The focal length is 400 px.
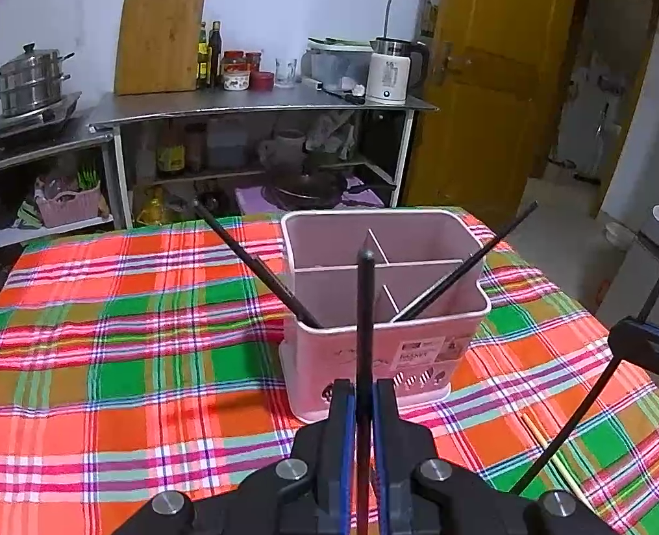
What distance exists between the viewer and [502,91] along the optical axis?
156.9cm

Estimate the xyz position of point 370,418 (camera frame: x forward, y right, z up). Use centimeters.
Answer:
(10.8, 1.1, -4.3)

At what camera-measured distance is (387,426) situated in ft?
0.300

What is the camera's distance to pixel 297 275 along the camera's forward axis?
0.898 ft

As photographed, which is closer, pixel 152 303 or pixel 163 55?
pixel 152 303

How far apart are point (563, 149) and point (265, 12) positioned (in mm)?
3059

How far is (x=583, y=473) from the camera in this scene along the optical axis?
10.43 inches

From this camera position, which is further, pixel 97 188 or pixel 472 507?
pixel 97 188

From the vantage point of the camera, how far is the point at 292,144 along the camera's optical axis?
158.1cm

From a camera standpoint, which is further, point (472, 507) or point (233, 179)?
point (233, 179)

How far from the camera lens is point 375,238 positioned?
320mm

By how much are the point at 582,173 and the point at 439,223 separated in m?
3.928

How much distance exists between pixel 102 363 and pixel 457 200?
1772mm

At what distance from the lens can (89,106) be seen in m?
1.273

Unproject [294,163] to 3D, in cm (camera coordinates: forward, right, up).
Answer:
(157.9, -14.6, 41.9)

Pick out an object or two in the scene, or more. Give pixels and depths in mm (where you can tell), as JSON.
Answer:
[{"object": "tablecloth", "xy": [111, 385], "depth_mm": 310}, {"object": "pale pink plastic utensil holder", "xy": [384, 327]}]

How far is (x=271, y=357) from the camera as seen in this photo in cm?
36.1

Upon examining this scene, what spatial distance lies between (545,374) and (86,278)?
0.551 m
